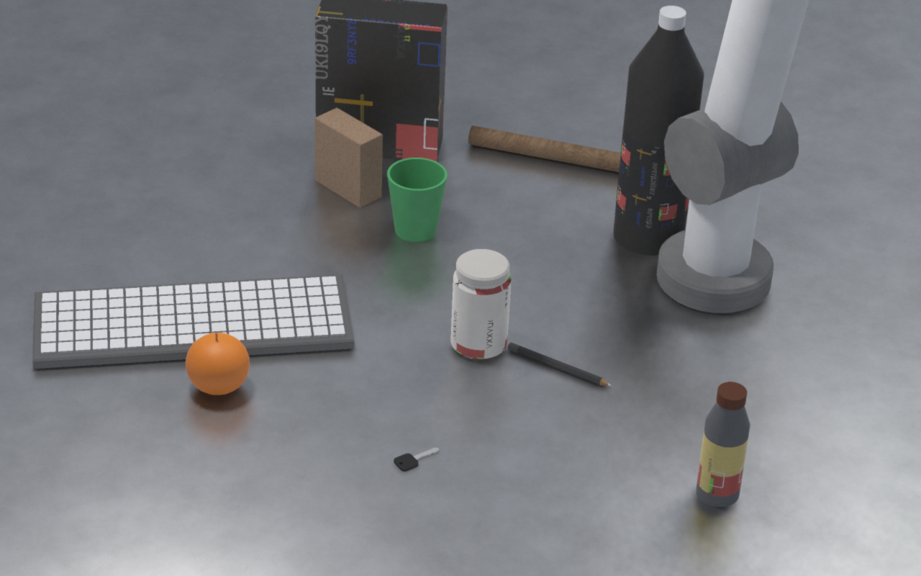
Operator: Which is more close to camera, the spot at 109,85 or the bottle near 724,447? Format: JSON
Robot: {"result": "bottle near 724,447"}
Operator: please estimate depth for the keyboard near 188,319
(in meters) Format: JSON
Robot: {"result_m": 2.35}
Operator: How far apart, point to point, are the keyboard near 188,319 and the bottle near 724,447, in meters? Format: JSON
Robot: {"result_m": 0.64}
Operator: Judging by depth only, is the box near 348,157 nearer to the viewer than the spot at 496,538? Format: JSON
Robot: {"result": false}
